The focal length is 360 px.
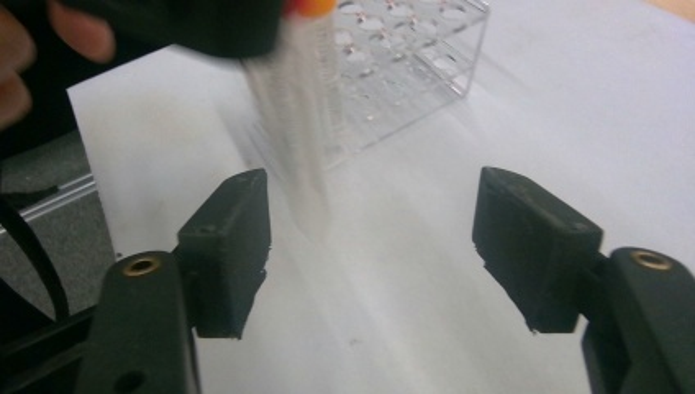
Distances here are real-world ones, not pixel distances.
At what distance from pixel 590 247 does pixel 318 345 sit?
15.4 centimetres

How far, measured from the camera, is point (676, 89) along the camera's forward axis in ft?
0.882

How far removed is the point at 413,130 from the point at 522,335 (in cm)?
15.3

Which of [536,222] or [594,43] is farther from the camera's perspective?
[594,43]

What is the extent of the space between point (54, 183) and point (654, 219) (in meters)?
1.517

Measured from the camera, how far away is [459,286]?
0.202m

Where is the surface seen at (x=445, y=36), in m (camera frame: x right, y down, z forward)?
(0.061, -0.099, 0.220)

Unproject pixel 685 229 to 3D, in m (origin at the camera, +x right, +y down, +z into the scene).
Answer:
(0.200, 0.019, 0.209)

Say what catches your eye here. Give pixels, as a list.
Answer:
- tube (297, 107)

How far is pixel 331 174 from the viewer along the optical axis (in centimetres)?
25.2

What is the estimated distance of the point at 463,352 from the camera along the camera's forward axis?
0.184m

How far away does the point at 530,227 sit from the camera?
7.9 centimetres

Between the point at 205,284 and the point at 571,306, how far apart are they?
7.6 centimetres

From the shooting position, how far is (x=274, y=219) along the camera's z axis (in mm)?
237

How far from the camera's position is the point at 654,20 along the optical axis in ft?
1.032

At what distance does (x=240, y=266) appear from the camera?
79mm

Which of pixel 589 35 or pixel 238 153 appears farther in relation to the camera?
pixel 589 35

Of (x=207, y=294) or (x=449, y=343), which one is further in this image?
(x=449, y=343)
